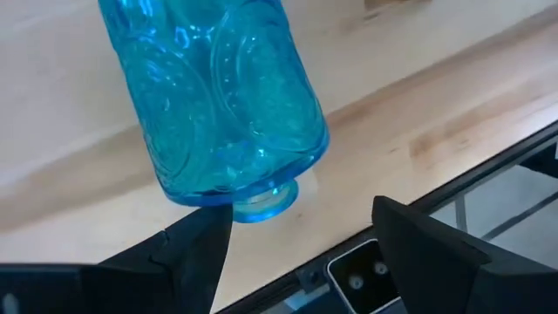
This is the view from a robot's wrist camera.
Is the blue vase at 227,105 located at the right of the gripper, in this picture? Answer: no
